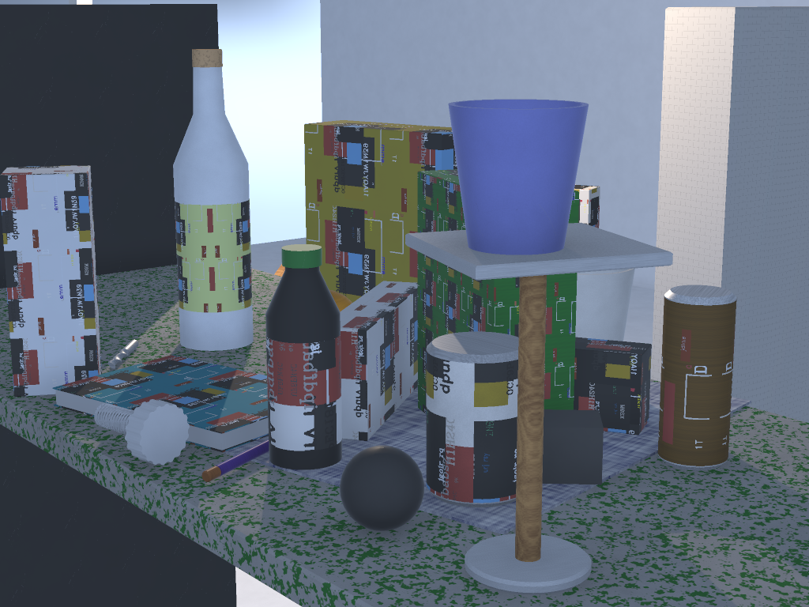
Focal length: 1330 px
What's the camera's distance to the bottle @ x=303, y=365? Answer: It's roughly 989mm from the lens.
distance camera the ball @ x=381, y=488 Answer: Estimated at 866mm.
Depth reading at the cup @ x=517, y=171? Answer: Depth: 733mm.
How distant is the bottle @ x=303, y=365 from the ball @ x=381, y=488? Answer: It comes to 155mm.
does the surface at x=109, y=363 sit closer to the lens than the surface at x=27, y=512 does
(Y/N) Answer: Y
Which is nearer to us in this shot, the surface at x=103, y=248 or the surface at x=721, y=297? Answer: The surface at x=721, y=297, it seems.
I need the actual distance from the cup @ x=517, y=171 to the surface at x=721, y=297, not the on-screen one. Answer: Straight line: 311mm.
